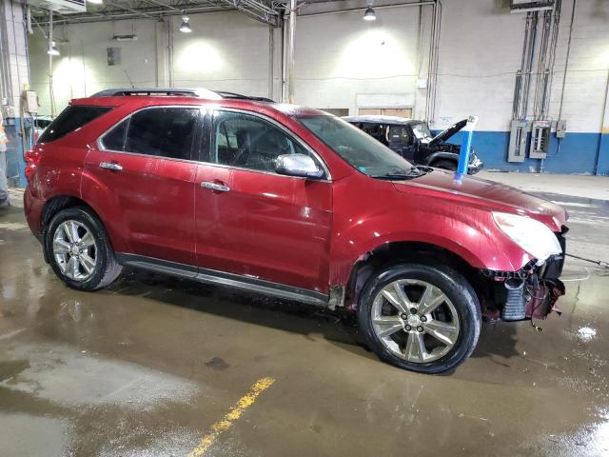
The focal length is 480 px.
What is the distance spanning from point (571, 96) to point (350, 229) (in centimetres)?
1581

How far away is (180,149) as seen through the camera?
3.67 m

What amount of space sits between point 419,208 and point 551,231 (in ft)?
2.74

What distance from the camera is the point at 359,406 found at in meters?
2.70

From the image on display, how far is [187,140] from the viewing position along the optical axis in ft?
12.0

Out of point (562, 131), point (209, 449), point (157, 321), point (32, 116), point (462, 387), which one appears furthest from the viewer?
point (562, 131)

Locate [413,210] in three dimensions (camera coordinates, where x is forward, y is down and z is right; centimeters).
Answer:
(293, -11, 66)

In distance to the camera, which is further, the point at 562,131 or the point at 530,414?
the point at 562,131

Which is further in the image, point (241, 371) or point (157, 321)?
point (157, 321)

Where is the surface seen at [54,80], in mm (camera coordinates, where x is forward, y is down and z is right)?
(23656, -7295, -12314)

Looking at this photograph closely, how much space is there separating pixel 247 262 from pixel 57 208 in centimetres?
201

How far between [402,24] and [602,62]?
6512mm

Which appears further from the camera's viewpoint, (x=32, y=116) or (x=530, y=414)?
(x=32, y=116)

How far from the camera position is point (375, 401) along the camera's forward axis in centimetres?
275

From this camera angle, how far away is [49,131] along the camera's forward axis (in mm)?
4297

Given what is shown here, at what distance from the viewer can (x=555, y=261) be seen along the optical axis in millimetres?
3070

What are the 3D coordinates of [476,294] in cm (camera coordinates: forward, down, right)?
(293, 40, 105)

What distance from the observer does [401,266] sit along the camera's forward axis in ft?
9.80

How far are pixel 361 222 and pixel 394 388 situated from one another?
103 cm

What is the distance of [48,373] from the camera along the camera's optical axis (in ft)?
9.72

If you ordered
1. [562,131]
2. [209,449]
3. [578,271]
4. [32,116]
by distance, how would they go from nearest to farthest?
1. [209,449]
2. [578,271]
3. [32,116]
4. [562,131]

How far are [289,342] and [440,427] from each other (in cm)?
127

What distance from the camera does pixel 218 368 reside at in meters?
3.07
